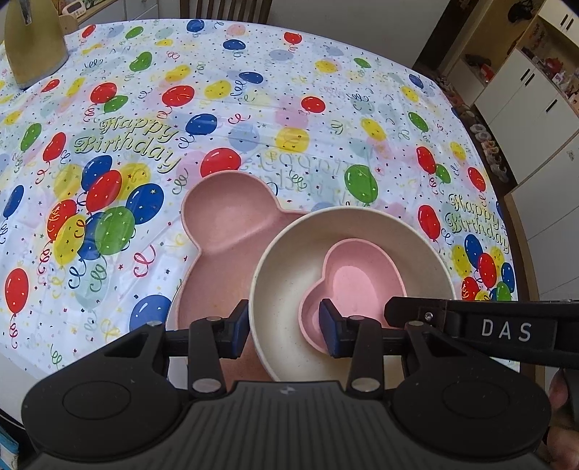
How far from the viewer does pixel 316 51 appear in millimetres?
437

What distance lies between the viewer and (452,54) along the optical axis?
1.972m

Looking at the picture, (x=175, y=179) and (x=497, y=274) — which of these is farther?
(x=497, y=274)

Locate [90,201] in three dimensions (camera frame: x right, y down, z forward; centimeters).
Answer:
(-20.7, -4.2, 22.9)

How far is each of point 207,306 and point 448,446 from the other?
0.564 feet

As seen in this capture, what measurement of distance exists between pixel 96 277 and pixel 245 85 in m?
0.313

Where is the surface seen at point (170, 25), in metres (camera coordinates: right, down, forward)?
(-0.246, -0.460, 0.400)

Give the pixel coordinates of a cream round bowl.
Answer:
[282,289]

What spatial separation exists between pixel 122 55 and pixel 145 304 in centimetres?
45.4

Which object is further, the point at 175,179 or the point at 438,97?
the point at 438,97

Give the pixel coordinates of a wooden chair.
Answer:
[224, 8]

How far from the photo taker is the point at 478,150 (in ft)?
5.789

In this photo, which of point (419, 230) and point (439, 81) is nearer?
point (419, 230)

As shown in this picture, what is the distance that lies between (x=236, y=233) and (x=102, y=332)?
15.0 centimetres

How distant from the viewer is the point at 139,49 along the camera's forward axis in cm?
35.2

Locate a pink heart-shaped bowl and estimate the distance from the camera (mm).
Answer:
[354, 278], 167 mm

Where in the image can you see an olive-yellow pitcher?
(33, 43)

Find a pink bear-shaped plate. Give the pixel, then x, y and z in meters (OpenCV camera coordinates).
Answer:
(224, 224), at (-0.047, -0.013, 0.204)

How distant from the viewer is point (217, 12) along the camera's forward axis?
2.750ft

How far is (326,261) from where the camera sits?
15.9cm

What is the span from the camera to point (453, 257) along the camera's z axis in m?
0.295

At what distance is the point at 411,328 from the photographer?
87 mm
